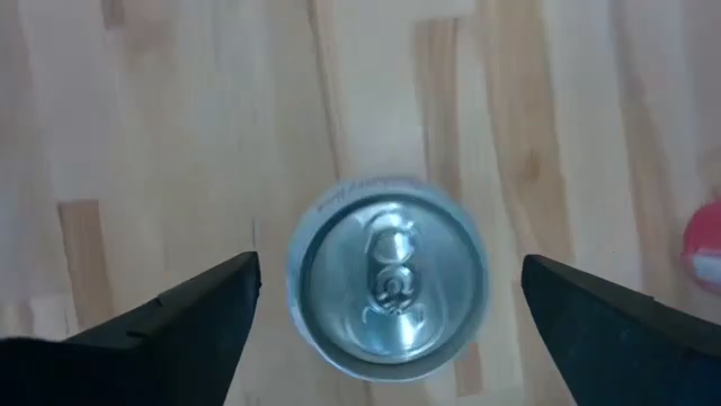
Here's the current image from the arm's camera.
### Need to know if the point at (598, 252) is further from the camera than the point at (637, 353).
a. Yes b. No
a. Yes

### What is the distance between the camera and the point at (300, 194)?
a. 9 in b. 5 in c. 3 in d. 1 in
a. 9 in

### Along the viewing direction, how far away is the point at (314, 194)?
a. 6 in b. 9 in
b. 9 in

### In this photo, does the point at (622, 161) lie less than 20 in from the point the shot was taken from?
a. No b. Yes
b. Yes

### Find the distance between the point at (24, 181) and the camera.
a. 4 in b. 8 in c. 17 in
b. 8 in

